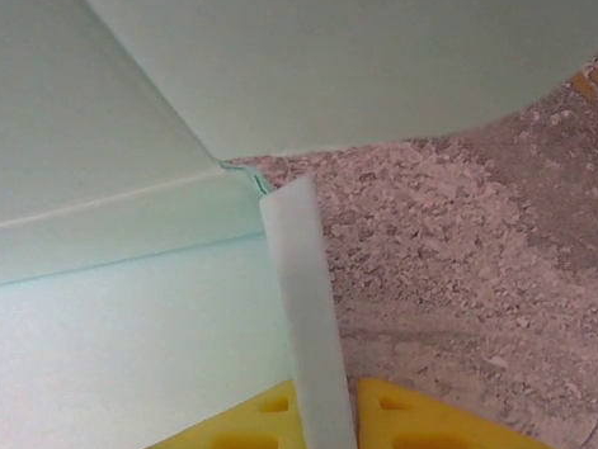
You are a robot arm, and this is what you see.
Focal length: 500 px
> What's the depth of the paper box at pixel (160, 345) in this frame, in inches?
4.3
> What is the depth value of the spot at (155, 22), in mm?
117
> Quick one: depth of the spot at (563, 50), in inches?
3.9
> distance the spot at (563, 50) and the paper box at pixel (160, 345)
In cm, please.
10.6
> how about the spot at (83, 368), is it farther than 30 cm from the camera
no
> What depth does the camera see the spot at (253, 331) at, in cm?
10.6
